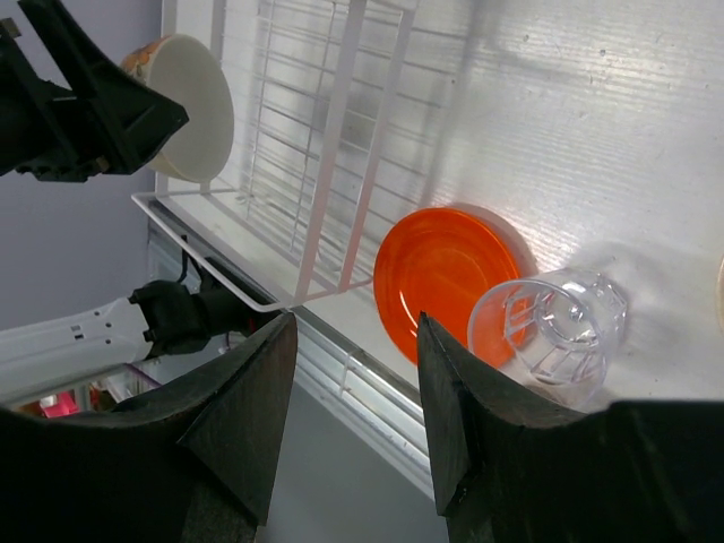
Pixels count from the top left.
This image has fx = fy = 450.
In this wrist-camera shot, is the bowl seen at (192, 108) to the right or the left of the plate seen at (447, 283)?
left
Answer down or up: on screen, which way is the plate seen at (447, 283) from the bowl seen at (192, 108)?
down
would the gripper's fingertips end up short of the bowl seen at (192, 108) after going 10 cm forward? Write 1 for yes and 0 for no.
1
